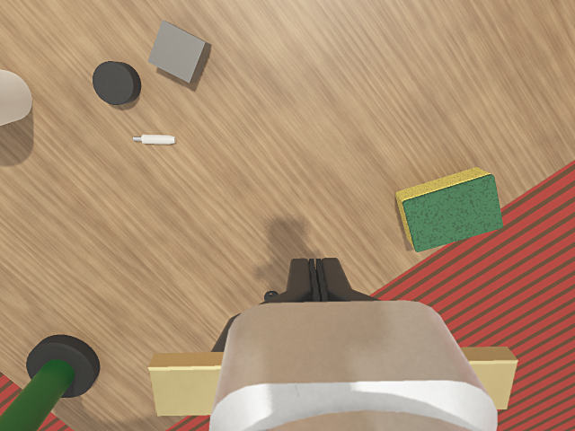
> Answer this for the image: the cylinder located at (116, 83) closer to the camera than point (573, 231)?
Yes
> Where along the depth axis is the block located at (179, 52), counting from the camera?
Roughly 15.1 inches
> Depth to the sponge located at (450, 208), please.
Roughly 16.3 inches
